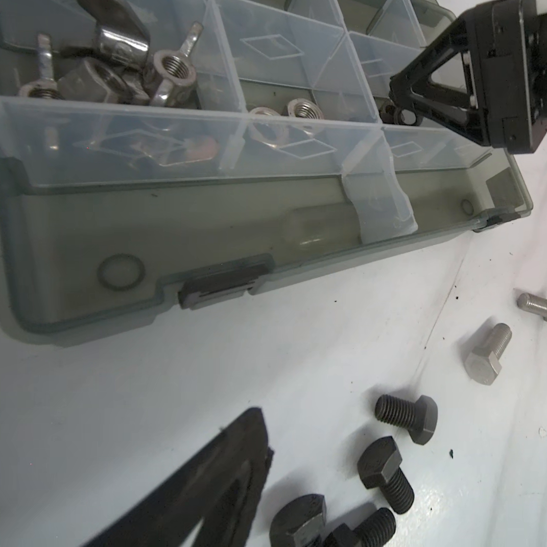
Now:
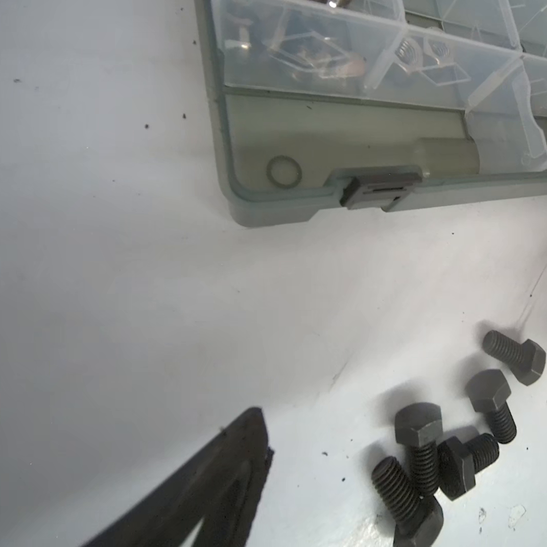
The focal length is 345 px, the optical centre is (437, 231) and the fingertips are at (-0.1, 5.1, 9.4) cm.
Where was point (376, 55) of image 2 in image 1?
[226, 139]
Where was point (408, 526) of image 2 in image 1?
out of view
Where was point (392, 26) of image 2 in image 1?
[230, 117]
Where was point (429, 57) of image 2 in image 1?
[296, 130]
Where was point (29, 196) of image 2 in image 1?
out of view
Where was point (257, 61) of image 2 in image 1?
[76, 159]
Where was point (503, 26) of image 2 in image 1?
[364, 98]
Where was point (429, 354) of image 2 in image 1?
[314, 437]
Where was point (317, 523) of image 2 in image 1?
out of view
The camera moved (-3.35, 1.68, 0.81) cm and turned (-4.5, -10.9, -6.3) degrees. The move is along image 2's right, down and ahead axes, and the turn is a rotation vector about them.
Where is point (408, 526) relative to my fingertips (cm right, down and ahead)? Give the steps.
Same point in image 1: out of view, so can't triangulate
Depth by eye ≈ 14.7 cm
Right of the camera ≈ -1.2 cm
Down from the camera ≈ 11.8 cm
Offset = (right, down, depth) − fingertips = (-1.2, 11.8, 14.7) − (-0.1, 5.1, 9.4) = (-1.1, 6.7, 5.3) cm
Between the fingers? no
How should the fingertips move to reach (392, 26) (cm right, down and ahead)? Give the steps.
Same point in image 1: (230, 117)
Lens distortion: small
With the camera's turn undone = (230, 117) rotated by (4.5, 10.9, 6.3) degrees = (320, 80)
Shift in x = 320 − 392 = -72 px
Pixels from centre = 320 − 437 = -117 px
Depth = (focal length × move right − pixels from centre × move ahead) / shift = (345 × (-3.35) − (-117) × 0.81) / (-72) = (-1155.75 − (-94.77)) / (-72) = -1060.98 / (-72) = 14.7 cm
Right of the camera ≈ -1.9 cm
Down from the camera ≈ -8.2 cm
Offset = (right, down, depth) − fingertips = (-1.9, -8.2, 14.7) − (-0.1, 5.1, 9.4) = (-1.8, -13.3, 5.3) cm
Between the fingers? no
